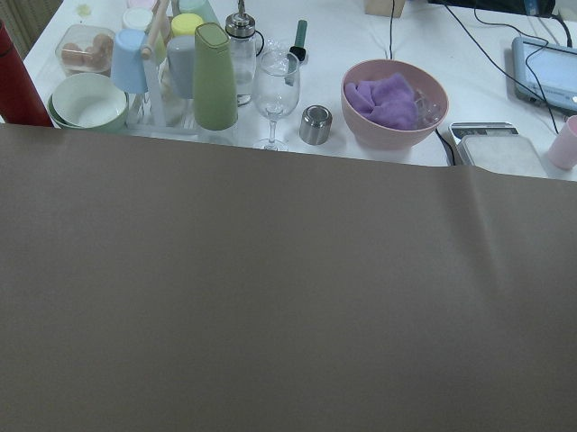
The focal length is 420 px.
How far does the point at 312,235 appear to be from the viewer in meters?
0.563

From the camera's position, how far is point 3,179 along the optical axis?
22.18 inches

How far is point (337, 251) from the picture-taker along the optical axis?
55.2 centimetres

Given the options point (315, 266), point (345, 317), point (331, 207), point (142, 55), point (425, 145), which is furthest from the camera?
point (425, 145)

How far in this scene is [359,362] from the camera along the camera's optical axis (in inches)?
18.72

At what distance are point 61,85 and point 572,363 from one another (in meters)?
0.861

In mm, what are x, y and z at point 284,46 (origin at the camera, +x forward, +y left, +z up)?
(956, 10, 393)

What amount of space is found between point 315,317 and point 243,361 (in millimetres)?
97

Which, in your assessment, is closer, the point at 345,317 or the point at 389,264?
the point at 345,317

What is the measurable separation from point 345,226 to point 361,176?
9.5 cm

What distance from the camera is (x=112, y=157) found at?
1.972 ft

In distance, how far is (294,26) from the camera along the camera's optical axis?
101.0cm

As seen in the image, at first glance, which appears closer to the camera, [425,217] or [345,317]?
[345,317]

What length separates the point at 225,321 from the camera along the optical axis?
487 millimetres

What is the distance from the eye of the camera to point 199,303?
0.496m

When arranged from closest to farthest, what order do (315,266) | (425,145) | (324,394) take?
(324,394) < (315,266) < (425,145)

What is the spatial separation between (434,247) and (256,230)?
24.2cm

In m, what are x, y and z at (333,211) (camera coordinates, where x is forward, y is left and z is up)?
(0.588, -0.062, 0.010)

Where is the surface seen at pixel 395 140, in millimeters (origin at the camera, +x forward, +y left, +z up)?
(716, -181, 133)

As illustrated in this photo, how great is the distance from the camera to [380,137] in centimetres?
71.6

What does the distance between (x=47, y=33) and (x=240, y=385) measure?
870mm

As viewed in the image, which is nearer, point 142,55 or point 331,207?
point 331,207

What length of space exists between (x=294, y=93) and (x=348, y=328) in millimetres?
365
